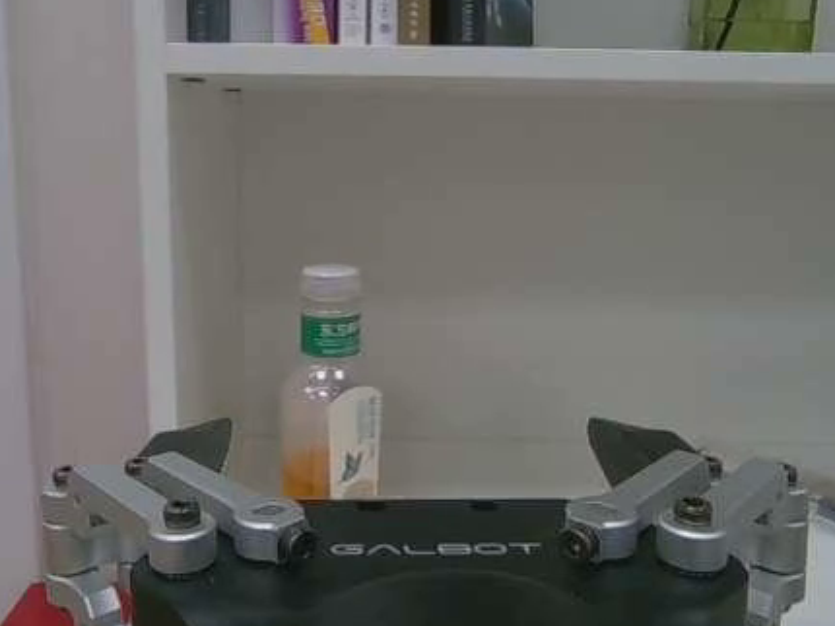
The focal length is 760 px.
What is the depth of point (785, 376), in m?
0.705
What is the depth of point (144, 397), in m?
0.725
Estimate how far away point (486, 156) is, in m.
0.670
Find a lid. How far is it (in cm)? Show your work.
Pixel: (327, 280)
Opposite edges: (301, 282), (360, 282)
Span in pixels = 360 - 301 = 59 px
True span ≈ 3.7 cm
Distance from the camera = focal length * true span / span in pixels = 760 * 3.7 / 59 = 47.7 cm
